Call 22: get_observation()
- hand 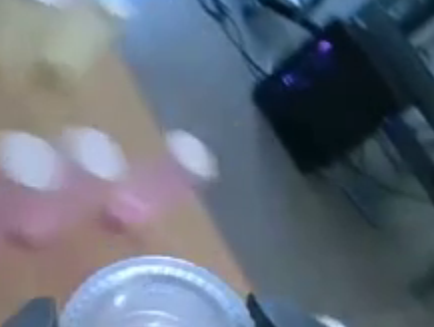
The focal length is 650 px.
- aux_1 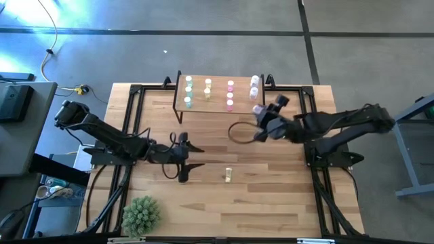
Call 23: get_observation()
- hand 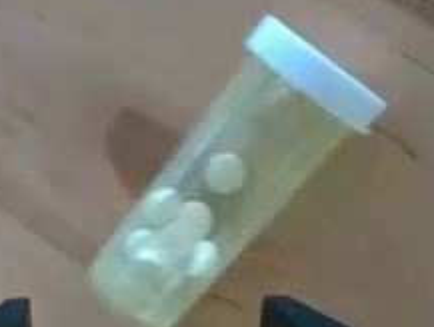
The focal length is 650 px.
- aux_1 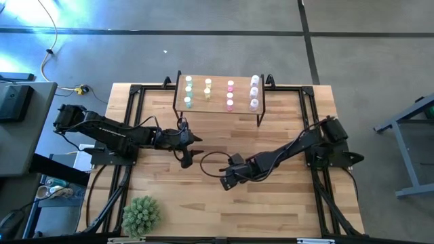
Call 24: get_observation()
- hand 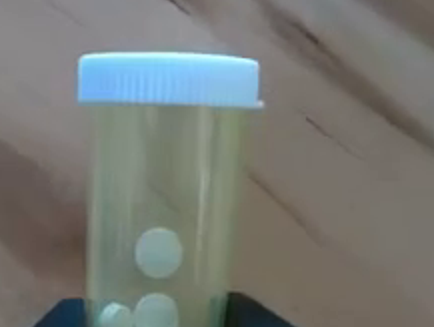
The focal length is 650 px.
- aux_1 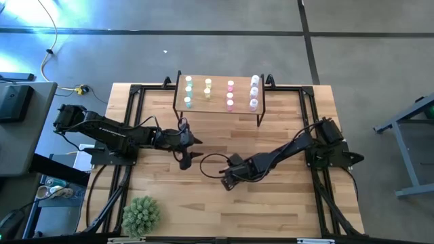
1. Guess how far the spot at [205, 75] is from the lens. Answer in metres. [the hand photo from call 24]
About 0.09 metres
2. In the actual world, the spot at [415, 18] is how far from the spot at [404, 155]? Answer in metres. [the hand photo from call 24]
About 0.02 metres
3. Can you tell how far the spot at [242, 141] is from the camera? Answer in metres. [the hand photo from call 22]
About 2.72 metres
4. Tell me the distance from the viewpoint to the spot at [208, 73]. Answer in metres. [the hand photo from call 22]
About 2.89 metres
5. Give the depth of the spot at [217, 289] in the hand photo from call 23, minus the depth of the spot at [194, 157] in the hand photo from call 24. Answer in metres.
0.05 metres
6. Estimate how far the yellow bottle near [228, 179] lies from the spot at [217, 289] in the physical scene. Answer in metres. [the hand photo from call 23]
About 0.03 metres
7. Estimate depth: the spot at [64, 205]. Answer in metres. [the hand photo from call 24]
About 0.12 metres
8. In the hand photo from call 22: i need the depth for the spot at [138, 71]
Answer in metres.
About 2.51 metres
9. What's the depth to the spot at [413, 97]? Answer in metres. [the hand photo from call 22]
About 2.73 metres
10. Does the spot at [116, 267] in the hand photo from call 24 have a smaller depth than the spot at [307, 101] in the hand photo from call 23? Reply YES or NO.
YES
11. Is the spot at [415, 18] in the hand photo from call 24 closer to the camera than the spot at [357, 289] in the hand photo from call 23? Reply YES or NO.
YES
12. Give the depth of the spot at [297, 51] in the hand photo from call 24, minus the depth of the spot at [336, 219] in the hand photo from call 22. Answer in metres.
-2.74 metres
